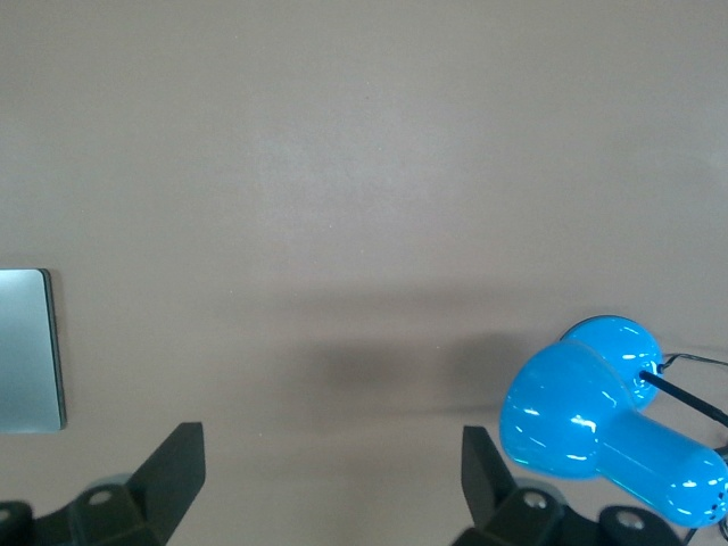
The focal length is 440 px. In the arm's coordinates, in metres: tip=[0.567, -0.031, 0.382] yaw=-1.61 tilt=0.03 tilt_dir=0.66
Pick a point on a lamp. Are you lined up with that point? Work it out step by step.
Lamp: at (572, 421)
Spot straight below the gripper: (361, 294)
Offset right in the image ≈ 0.160 m
Offset up in the image ≈ -0.066 m
Image right, in the arm's axes = (cos(yaw), sin(yaw)) = (cos(-1.61), sin(-1.61)) = (-0.039, -0.999)
Image up, in the arm's axes = (-sin(yaw), cos(yaw)) = (0.999, -0.039)
Move = offset right · image right + offset up · image up = 0.160 · (-0.039, -0.999) + (-0.066) · (0.999, -0.039) = (-0.072, -0.157) m
New position = tip + move = (0.567, -0.031) + (-0.072, -0.157) = (0.495, -0.188) m
Length of the move = √((-0.072)² + (-0.157)²) = 0.173 m
Lined up (within 0.02 m)? 0.173 ≥ 0.02, so no
